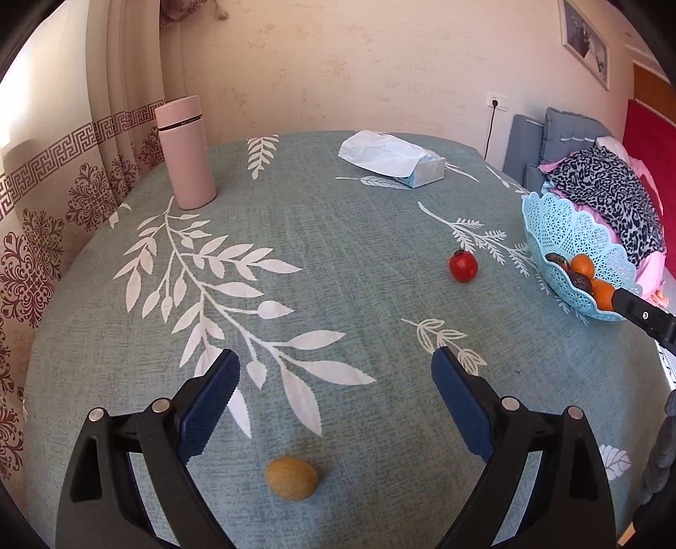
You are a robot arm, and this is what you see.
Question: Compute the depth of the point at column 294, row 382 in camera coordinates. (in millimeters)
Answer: 163

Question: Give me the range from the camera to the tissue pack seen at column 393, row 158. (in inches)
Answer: 13.5

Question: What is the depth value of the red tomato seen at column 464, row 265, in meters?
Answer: 0.222

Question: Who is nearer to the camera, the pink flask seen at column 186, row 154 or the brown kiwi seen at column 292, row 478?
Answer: brown kiwi

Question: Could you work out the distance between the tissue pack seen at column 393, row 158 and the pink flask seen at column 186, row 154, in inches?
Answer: 11.4

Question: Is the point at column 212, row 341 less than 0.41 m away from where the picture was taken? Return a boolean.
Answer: True

